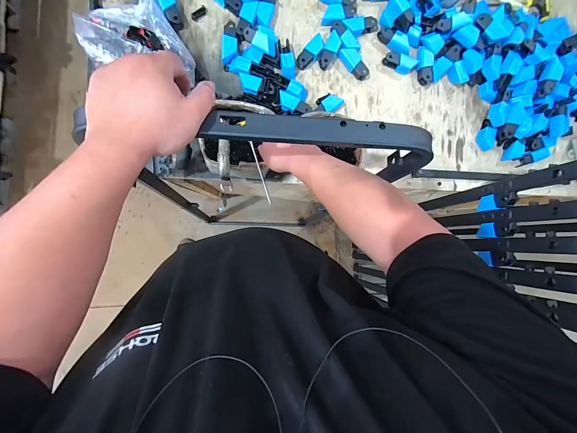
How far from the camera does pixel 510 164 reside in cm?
71.5

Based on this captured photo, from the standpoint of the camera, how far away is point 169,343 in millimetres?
217

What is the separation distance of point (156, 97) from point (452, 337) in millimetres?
336

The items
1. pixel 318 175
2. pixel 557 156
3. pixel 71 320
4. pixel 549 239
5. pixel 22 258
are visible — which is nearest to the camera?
pixel 22 258

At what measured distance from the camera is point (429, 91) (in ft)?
2.272

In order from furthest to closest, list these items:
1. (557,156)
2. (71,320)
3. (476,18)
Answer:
(557,156)
(476,18)
(71,320)

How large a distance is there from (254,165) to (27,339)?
0.416 metres

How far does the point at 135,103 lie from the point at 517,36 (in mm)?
918

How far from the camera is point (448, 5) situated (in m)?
0.693

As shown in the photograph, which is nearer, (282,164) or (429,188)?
(282,164)

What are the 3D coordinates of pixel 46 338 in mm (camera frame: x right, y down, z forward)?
(-209, 105, 230)

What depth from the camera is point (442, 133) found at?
693 mm

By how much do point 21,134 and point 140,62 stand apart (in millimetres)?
1508

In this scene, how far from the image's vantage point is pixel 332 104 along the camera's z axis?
0.632m

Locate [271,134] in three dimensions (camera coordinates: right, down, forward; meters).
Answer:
(-0.022, -0.105, 0.342)

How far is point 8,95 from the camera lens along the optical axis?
118.4cm

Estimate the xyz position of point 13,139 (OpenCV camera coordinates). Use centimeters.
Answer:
(-126.6, -35.4, 122.9)

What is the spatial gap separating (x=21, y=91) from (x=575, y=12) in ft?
7.009

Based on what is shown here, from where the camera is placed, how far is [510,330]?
206mm

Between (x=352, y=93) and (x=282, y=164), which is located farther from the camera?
(x=352, y=93)

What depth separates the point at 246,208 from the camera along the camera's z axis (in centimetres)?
136.3

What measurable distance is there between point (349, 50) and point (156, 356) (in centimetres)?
70.5

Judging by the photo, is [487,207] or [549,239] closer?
[549,239]
